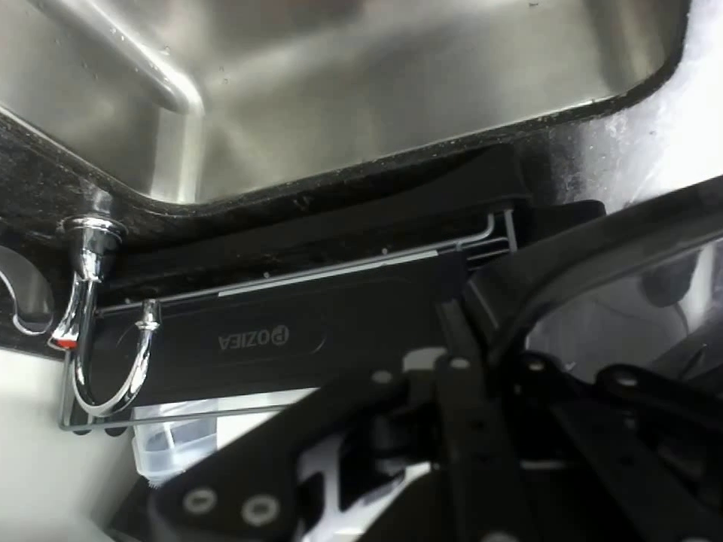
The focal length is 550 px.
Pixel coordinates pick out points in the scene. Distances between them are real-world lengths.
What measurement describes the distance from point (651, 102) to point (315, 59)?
26.6cm

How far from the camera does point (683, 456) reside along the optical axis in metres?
0.11

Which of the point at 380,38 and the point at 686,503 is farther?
the point at 380,38

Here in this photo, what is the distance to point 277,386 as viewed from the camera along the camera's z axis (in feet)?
1.30

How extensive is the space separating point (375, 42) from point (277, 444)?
1.373ft

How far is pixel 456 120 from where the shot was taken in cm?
41.2

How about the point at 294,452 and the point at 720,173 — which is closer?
the point at 294,452

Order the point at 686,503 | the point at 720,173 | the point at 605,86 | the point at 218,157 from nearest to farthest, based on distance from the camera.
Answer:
the point at 686,503 → the point at 605,86 → the point at 720,173 → the point at 218,157

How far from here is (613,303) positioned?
0.17 metres

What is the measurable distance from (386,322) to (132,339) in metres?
0.23

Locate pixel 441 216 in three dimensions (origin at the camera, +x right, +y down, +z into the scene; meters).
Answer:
(0.055, -0.037, 0.378)

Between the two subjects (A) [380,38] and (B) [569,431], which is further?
(A) [380,38]

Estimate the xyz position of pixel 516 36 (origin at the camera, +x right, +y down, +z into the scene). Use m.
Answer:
(0.115, -0.174, 0.411)

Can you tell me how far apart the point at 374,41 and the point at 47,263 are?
33.7 centimetres

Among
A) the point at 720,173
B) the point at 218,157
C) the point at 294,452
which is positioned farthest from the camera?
the point at 218,157

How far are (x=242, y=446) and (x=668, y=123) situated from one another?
1.173ft

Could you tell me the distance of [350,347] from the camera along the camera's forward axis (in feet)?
1.25

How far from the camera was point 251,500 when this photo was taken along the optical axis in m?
0.09

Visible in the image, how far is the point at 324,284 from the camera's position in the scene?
0.41 meters

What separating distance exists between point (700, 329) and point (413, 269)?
8.13 inches

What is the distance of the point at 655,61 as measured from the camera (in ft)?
1.03

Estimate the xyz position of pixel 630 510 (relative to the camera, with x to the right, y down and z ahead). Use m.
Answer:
(0.038, 0.033, 0.077)

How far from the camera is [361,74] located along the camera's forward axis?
18.26 inches
